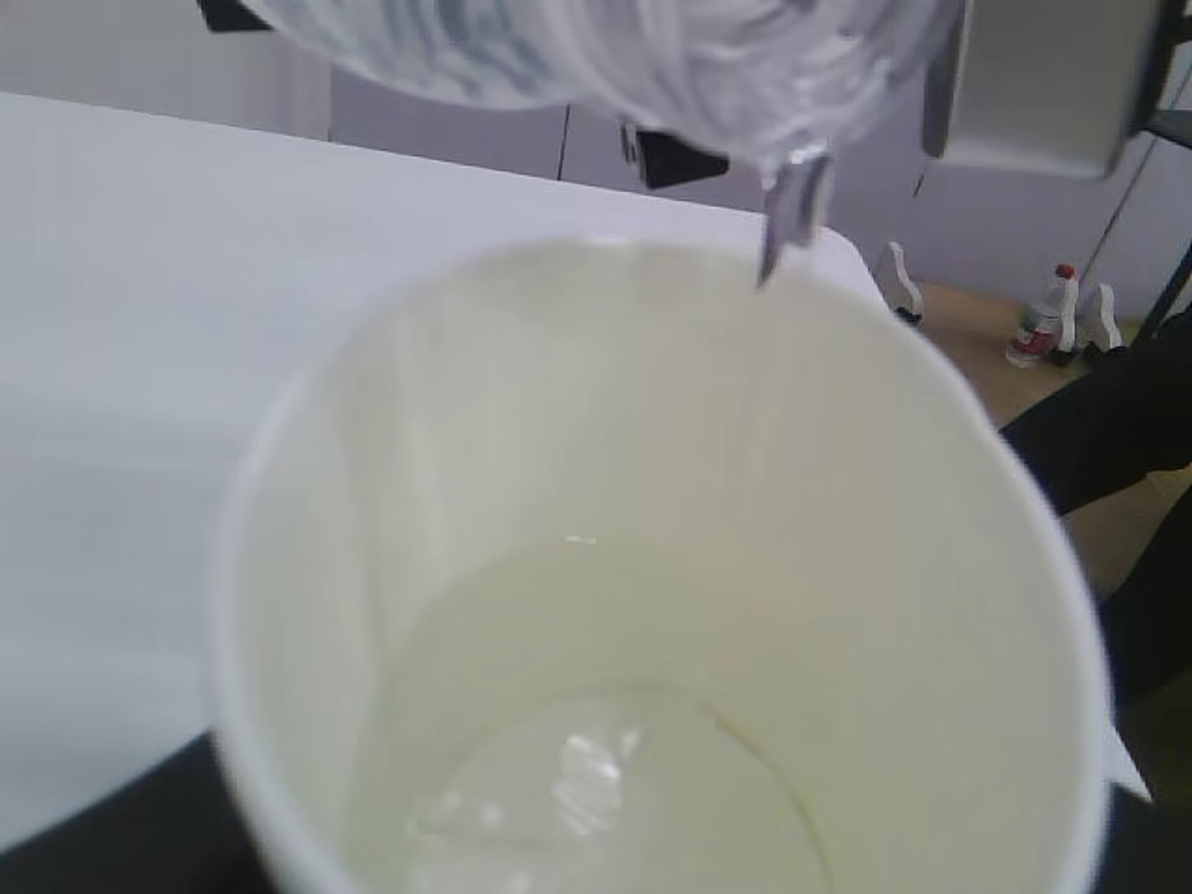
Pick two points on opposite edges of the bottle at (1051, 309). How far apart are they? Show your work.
True span: about 22.2 cm
Edge pixels: (1015, 364), (1075, 274)
Apparent span = sqrt((1075 - 1015)^2 + (364 - 274)^2) = 108 px
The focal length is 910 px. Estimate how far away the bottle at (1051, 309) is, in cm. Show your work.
Depth = focal length * true span / apparent span = 910 * 22.2 / 108 = 187.1 cm
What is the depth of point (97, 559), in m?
0.23
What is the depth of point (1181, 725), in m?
1.06
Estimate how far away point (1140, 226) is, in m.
1.93
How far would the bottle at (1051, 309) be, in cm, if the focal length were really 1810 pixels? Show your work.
Depth = focal length * true span / apparent span = 1810 * 22.2 / 108 = 372.1 cm
